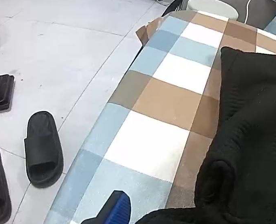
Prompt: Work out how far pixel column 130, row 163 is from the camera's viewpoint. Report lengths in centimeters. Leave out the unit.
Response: 25

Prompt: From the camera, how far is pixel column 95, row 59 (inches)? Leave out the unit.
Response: 50

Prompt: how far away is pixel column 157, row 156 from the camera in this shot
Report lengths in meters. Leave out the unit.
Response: 0.25

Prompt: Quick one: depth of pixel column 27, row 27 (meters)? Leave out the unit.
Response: 1.48

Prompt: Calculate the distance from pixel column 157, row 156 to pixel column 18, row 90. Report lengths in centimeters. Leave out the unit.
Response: 101

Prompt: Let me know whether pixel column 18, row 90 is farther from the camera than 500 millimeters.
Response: yes

